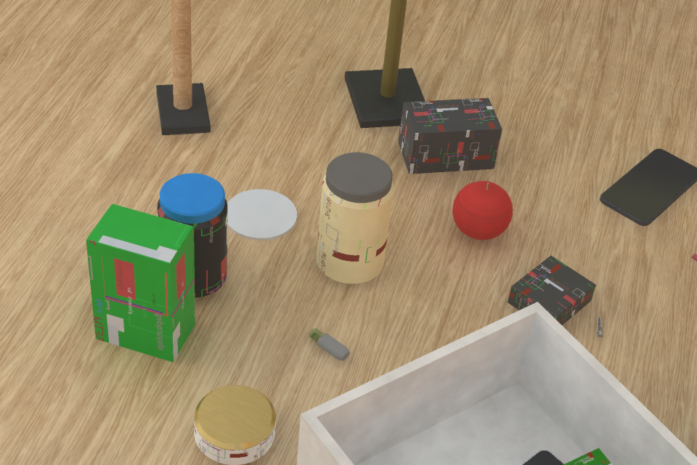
Question: If you measured straight from the coaster at [261, 214] to pixel [126, 211] with a ruler, what would you get? Roughly is fine.
Answer: 1 ft.

Question: The coaster at [261, 214] is how far from the camera? Roughly is fine.
Answer: 5 ft.

Question: Please verify whether the lens is less than 6 ft from pixel [581, 407].
Answer: Yep.

Question: closer to camera: the can at [234, 425] or the box at [449, 135]?
Answer: The can.

Question: Which one is closer up, pixel [231, 193] or pixel [381, 387]?
Answer: Pixel [381, 387].

Question: Does the gap between the lens and the jar at [354, 217] exceed 3 ft?
Answer: Yep.

Question: Give the depth of pixel [126, 211] relative to the camera. Roughly is fine.
Answer: 4 ft.

Question: Quick one: depth of pixel [382, 152]? Roughly is fine.
Answer: 5 ft.

